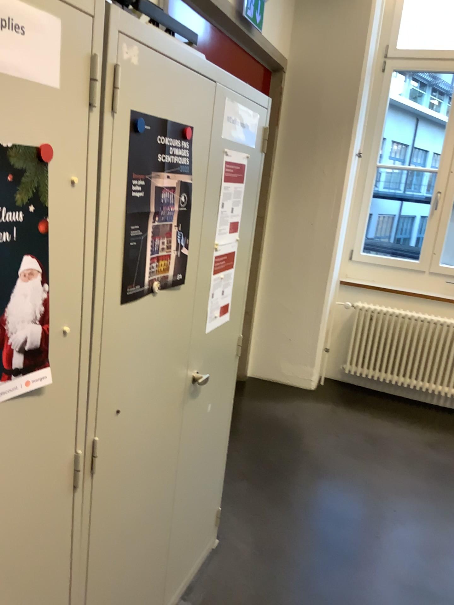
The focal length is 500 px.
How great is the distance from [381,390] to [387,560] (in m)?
1.97

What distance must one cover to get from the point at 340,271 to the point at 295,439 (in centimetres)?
153

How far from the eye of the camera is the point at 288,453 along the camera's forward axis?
3.07m

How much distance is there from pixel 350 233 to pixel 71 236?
3.41 meters

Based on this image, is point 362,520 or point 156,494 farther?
point 362,520

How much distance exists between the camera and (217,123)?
4.87 ft

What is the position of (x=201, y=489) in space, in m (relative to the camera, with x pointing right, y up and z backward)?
(-0.10, -0.77, -2.00)

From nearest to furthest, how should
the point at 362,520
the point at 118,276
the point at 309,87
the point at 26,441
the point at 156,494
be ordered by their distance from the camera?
the point at 26,441, the point at 118,276, the point at 156,494, the point at 362,520, the point at 309,87

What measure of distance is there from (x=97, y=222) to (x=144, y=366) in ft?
1.51

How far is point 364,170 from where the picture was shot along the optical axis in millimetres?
4047

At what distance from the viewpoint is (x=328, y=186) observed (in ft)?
12.3

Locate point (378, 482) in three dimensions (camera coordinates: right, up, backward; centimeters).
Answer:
(87, -106, -287)

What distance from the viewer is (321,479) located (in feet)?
9.27

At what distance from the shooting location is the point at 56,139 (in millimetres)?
855

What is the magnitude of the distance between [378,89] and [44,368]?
381cm

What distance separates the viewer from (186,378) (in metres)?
1.61

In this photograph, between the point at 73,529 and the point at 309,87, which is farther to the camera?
the point at 309,87

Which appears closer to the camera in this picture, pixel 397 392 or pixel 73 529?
pixel 73 529

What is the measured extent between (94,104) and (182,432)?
115cm

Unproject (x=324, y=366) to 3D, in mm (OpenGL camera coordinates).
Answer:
(840, -605, -4312)

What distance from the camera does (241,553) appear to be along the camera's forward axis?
2213 mm

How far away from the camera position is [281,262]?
397 centimetres

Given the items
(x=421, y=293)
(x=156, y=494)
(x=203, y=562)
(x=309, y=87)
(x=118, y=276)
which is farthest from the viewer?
(x=421, y=293)
